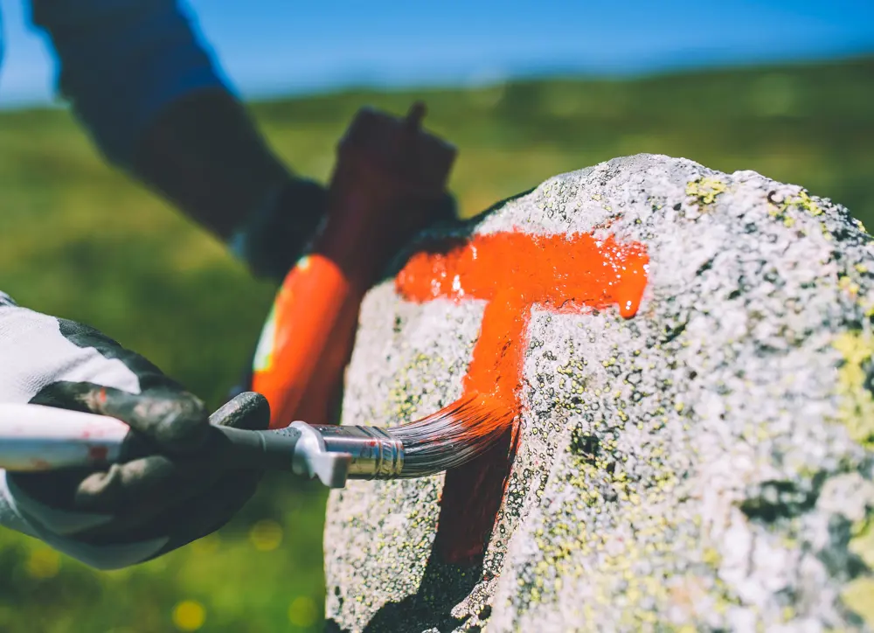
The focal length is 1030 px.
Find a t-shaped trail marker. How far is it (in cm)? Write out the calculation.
Position in the image: (505, 339)
Edge pixels: (440, 554), (547, 237)
Size in the image = √((547 − 440)² + (554 − 237)²) = 335 px
True size ≈ 19.5 cm
Depth = focal length × true size ÷ size in the image = 1030 × 19.5 ÷ 335 = 60.0 cm
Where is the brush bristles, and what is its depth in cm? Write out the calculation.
Position in the image: (452, 434)
Edge pixels: (404, 456), (509, 409)
Size in the image = √((509 − 404)² + (456 − 409)²) = 115 px
True size ≈ 6.5 cm
Depth = focal length × true size ÷ size in the image = 1030 × 6.5 ÷ 115 = 58.2 cm
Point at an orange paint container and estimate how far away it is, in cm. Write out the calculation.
Position in the image: (349, 261)
Edge pixels: (273, 427), (419, 104)
Size in the image = √((419 − 273)² + (427 − 104)²) = 354 px
True size ≈ 26.4 cm
Depth = focal length × true size ÷ size in the image = 1030 × 26.4 ÷ 354 = 76.8 cm
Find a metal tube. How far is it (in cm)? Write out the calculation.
Position in the image: (365, 450)
Edge pixels: (315, 427), (403, 467)
Size in the image = √((403 − 315)² + (467 − 427)²) = 97 px
True size ≈ 5.1 cm
Depth = focal length × true size ÷ size in the image = 1030 × 5.1 ÷ 97 = 54.2 cm
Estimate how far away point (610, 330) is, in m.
0.527
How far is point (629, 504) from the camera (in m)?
0.507
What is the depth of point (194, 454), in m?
0.496
